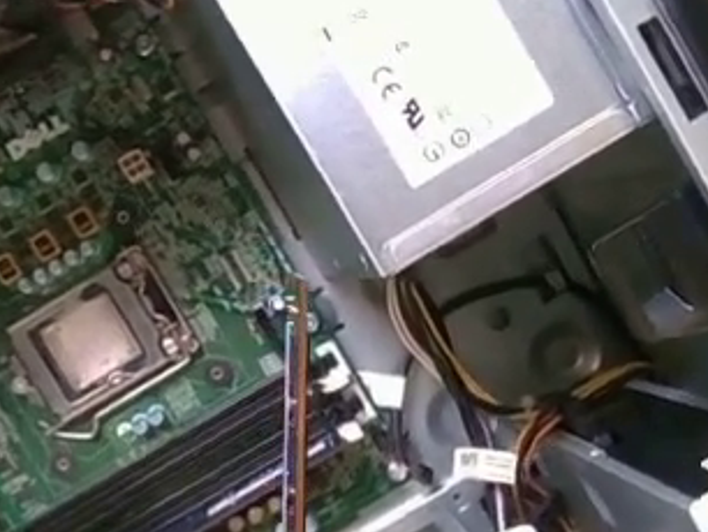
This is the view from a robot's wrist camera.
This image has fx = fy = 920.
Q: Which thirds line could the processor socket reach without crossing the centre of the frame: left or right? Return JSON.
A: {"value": "left"}
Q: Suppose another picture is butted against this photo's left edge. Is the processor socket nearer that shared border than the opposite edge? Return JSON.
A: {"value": "yes"}
